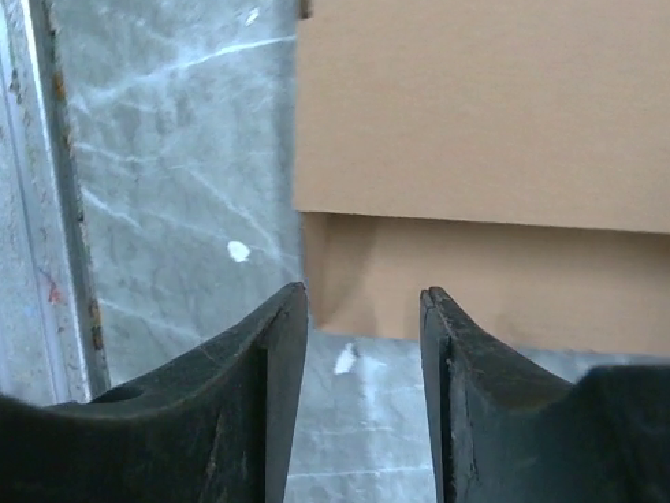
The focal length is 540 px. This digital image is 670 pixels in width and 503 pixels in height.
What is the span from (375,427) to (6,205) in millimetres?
204

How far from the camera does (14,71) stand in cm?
24.9

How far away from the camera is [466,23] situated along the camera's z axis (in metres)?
0.155

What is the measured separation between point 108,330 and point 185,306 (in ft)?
0.138

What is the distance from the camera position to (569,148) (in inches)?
6.24

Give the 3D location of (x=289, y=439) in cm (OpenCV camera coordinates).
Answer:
(-1.0, 4.3, 12.6)

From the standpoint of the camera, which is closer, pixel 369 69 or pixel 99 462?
pixel 99 462

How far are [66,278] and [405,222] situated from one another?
166 millimetres

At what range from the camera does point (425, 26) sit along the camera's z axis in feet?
0.516

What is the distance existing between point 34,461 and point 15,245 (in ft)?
0.859

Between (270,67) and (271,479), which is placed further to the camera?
(270,67)

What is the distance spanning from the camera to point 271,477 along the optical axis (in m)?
0.107

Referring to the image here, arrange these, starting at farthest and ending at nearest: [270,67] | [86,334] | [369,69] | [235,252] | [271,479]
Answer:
[86,334] → [235,252] → [270,67] → [369,69] → [271,479]

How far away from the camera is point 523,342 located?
213 millimetres

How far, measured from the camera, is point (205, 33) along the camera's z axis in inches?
9.10

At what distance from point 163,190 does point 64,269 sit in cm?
6.5

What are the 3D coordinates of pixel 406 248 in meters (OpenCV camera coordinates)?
(0.030, -0.001, 0.224)

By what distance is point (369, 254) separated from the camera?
225 millimetres

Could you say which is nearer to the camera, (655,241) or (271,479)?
(271,479)

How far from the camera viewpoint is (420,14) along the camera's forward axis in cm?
15.7

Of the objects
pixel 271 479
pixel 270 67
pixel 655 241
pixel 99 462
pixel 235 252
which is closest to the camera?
pixel 99 462

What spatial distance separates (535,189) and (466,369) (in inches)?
3.80

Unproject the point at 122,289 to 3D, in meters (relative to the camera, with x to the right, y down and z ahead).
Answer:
(-0.100, 0.018, 0.266)
